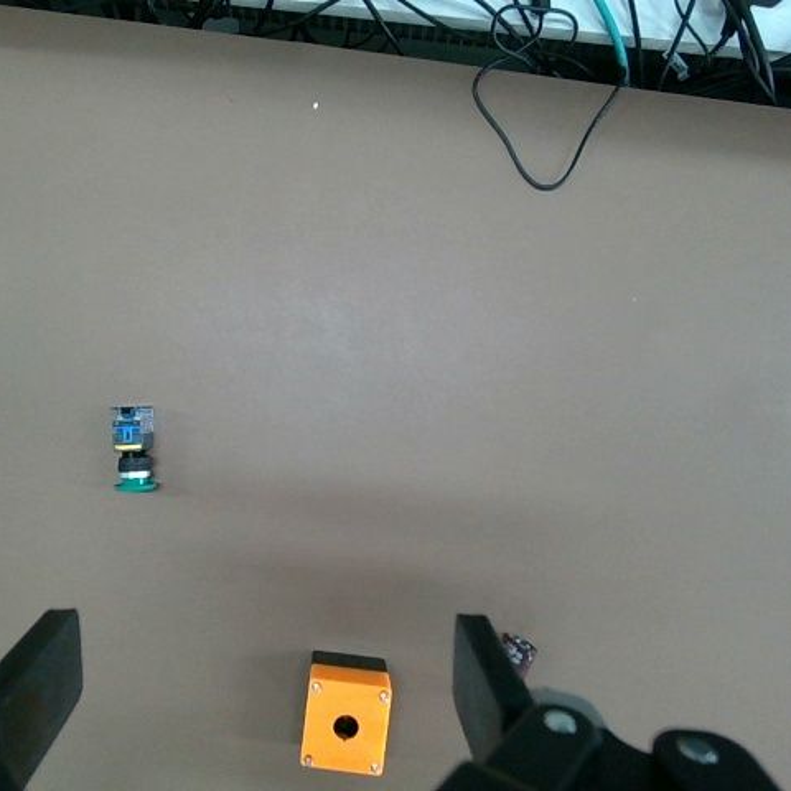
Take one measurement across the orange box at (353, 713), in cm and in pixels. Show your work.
Actual span ≈ 7.2 cm
Edges: (306, 708), (390, 718)
Span in the image = √((390 − 306)² + (718 − 708)²) = 85 px
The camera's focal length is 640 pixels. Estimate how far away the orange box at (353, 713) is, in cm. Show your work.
Depth = focal length × actual span ÷ span in the image = 640 × 7.2 ÷ 85 = 54.2 cm
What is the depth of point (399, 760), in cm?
61.0
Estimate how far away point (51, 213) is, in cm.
61.2
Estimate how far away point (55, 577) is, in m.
0.62
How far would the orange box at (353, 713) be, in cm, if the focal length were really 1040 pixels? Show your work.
Depth = focal length × actual span ÷ span in the image = 1040 × 7.2 ÷ 85 = 88.1 cm
